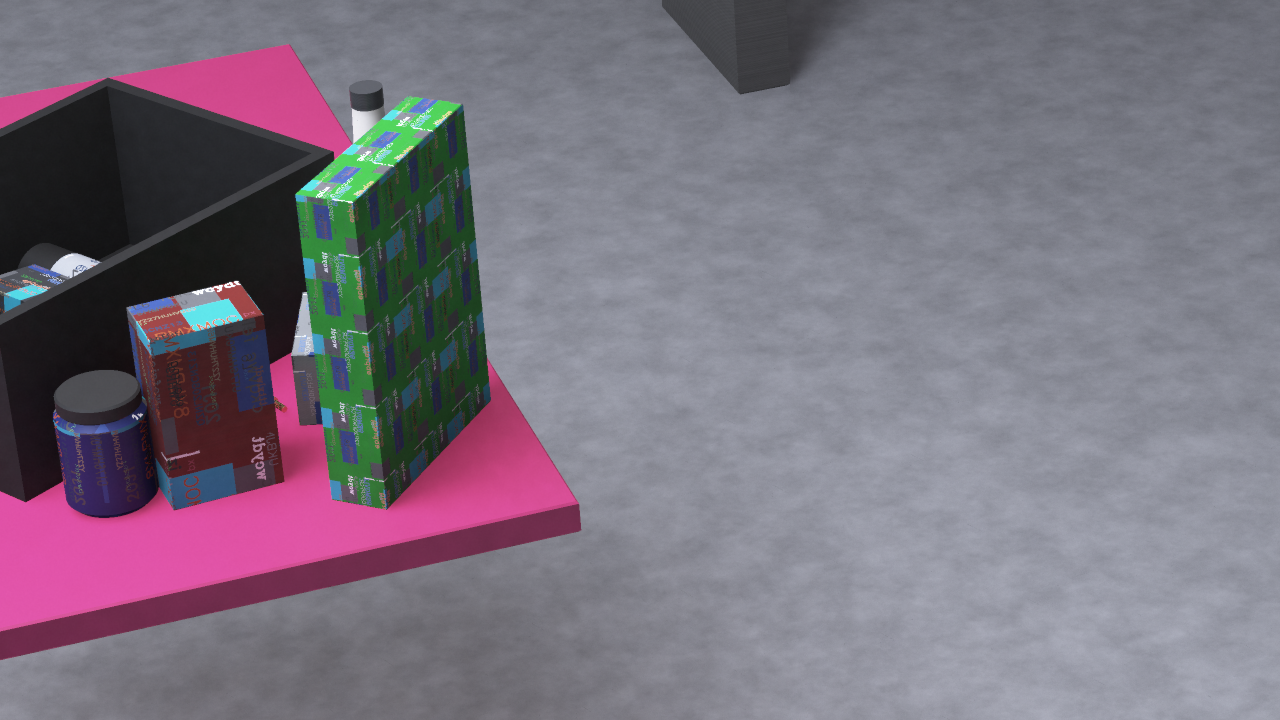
Q: Work out how far the point at (730,632) is from the camera's viewpoint.
a: 22 feet b: 15 feet
A: b
Q: camera to the box at (207,393) distance pls
a: 10 feet b: 38 feet c: 75 feet d: 20 feet
A: a
Q: Length of the straight line joining the point at (730,632) and the jar at (105,444)?
a: 9 feet b: 5 feet c: 15 feet
A: b
